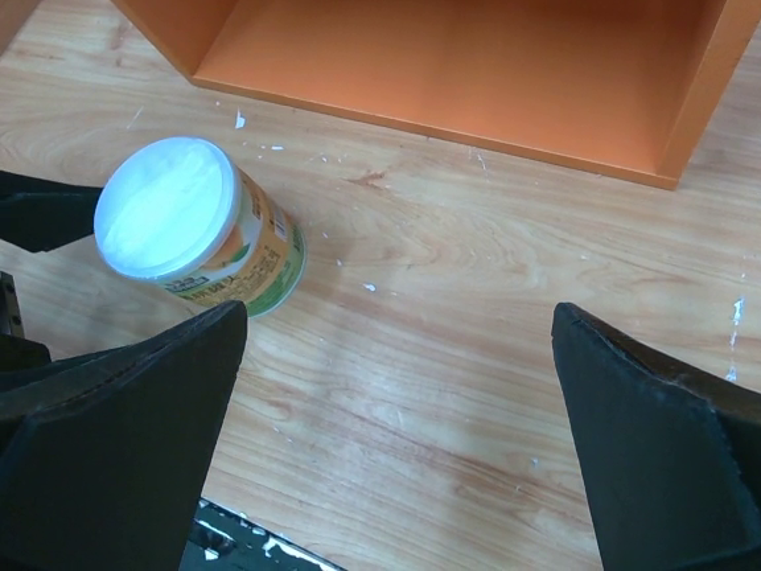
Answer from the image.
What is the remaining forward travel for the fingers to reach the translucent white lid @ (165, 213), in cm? 8.8
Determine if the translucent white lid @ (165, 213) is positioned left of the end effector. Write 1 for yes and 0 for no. 1
